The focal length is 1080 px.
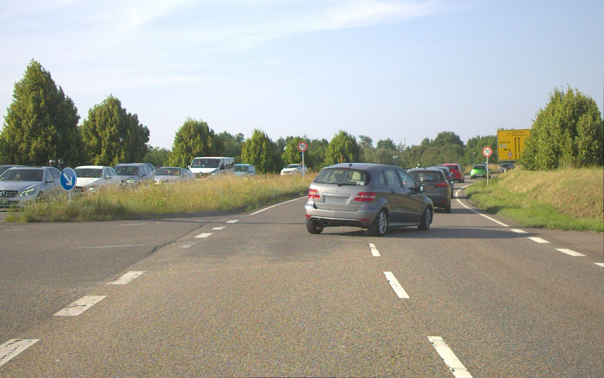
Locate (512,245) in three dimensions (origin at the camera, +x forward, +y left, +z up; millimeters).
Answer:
(21281, -4189, -1181)

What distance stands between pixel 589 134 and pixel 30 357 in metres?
55.3

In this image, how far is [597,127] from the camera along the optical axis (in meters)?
59.6

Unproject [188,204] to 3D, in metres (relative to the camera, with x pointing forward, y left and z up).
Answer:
(30.90, 3.20, -0.56)

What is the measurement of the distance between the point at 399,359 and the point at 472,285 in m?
5.62

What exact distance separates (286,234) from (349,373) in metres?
15.7

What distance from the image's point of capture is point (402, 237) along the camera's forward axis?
23.1m

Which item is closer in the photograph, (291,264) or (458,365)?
(458,365)

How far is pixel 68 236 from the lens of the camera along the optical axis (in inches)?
882

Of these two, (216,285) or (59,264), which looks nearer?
(216,285)

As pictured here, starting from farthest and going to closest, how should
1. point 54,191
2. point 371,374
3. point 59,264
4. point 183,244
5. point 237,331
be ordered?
point 54,191 > point 183,244 > point 59,264 > point 237,331 > point 371,374

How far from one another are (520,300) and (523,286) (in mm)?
1509

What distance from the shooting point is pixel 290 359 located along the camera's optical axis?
853 cm

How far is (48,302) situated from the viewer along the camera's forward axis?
11825mm

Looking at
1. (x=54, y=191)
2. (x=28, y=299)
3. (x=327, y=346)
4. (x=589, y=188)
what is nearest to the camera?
(x=327, y=346)

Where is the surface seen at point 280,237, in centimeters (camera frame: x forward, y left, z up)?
(2265, 42, -110)

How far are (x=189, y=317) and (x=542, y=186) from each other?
33948 millimetres

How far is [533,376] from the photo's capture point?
7.97 m

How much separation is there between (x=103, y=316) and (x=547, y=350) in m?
4.42

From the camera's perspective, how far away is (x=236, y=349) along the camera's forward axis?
355 inches

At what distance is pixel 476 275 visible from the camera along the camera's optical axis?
1538 centimetres

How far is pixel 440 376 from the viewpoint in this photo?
25.8 feet

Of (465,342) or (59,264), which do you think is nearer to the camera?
(465,342)
